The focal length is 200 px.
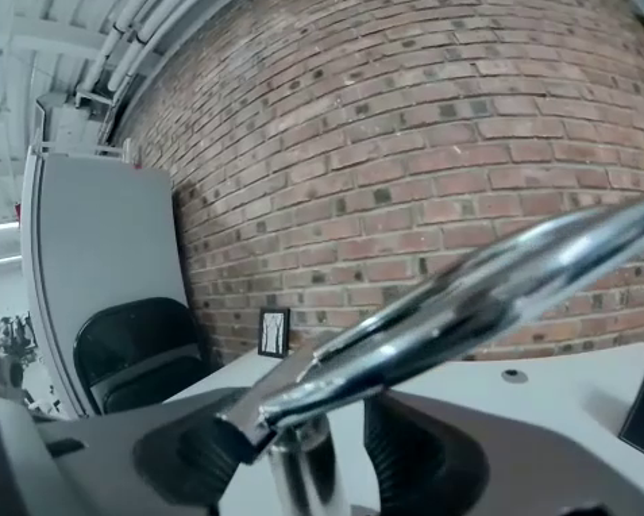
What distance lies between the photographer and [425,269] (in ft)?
1.47

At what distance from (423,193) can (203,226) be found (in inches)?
29.63

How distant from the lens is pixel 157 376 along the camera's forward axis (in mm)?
475

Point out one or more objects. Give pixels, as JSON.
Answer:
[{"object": "upright post", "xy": [313, 511]}]

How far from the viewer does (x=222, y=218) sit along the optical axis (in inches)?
27.02

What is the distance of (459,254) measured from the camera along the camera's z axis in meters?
0.42

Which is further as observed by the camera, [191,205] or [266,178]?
[191,205]

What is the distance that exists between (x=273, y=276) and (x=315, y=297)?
151 mm

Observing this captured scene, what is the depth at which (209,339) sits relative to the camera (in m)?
0.78

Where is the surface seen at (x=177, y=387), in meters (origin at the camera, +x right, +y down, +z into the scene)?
(-0.502, 0.441, 0.518)

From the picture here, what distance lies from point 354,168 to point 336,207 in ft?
0.35

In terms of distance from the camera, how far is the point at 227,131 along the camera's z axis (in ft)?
2.16

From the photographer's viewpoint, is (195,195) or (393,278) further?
(195,195)

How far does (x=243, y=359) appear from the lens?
55.2 cm

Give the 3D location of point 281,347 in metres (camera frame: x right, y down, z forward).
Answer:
(-0.117, 0.264, 0.553)

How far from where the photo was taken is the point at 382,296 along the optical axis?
0.49 meters

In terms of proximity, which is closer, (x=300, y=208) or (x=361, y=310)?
(x=361, y=310)

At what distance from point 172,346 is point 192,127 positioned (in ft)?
3.02
